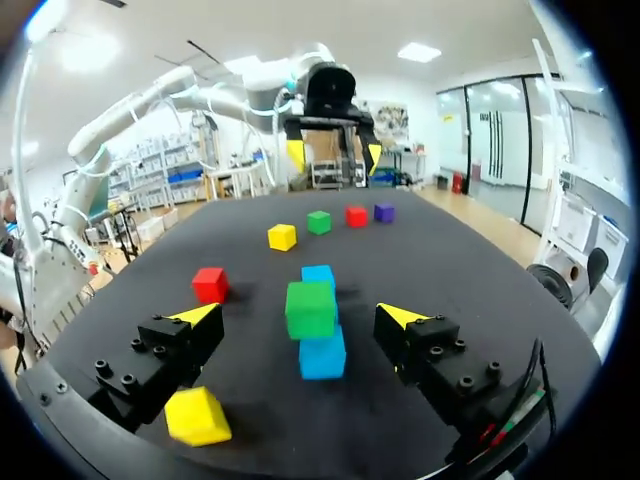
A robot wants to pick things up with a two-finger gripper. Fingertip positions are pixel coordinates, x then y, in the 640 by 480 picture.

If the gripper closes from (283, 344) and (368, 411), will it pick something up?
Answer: No

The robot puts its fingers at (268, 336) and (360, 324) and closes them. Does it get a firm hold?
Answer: Yes

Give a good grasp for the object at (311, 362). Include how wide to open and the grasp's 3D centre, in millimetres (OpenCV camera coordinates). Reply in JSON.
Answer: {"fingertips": [[275, 334], [356, 330]], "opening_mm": 58, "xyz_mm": [7, 72, 138]}

